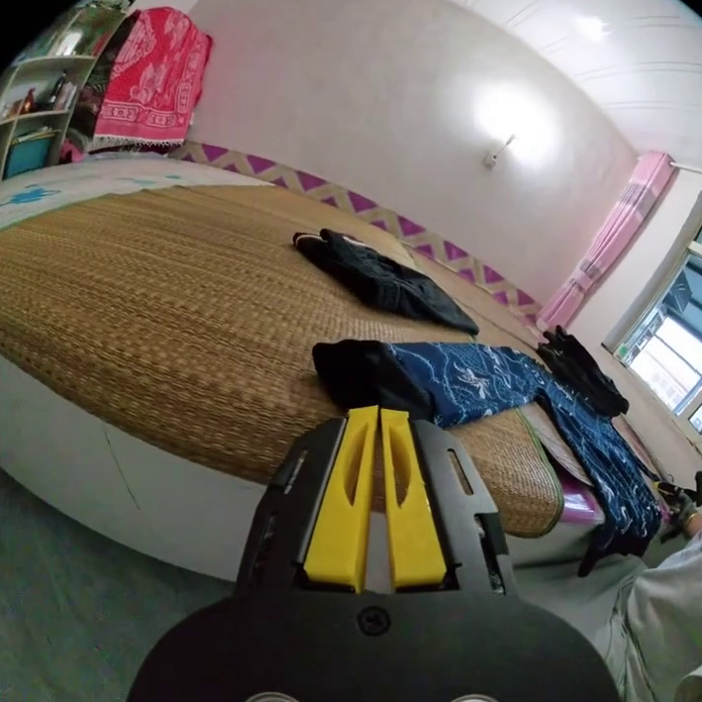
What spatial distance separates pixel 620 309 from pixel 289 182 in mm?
3332

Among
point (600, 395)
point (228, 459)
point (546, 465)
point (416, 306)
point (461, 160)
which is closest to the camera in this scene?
point (228, 459)

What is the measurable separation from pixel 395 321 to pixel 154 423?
0.429 metres

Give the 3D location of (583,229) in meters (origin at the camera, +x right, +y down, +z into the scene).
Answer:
(2.514, -1.535, 2.343)

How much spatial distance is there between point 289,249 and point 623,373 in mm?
2670

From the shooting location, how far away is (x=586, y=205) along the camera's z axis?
86.88 inches

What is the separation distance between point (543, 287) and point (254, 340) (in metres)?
3.456

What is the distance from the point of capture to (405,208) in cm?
252.9

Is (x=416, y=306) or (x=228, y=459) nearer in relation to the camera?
(x=228, y=459)

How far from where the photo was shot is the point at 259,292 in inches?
15.69

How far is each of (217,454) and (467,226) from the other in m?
3.003

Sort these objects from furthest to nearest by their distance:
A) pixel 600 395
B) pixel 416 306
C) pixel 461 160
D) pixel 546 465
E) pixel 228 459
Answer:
1. pixel 461 160
2. pixel 600 395
3. pixel 416 306
4. pixel 546 465
5. pixel 228 459

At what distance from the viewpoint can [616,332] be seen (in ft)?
6.298

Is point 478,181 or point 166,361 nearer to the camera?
point 166,361

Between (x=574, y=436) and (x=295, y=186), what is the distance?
2.802m

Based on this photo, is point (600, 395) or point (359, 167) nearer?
point (600, 395)

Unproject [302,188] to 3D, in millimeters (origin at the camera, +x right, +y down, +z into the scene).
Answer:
(-476, -1534, 2438)

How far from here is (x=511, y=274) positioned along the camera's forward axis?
2.755 m

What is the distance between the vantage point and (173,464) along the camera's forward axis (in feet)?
0.651

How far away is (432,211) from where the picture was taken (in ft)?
8.276

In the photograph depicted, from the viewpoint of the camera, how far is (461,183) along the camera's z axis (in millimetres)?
2356

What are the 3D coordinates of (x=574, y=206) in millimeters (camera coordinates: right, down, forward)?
(2316, -1728, 2247)

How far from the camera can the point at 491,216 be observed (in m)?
2.483
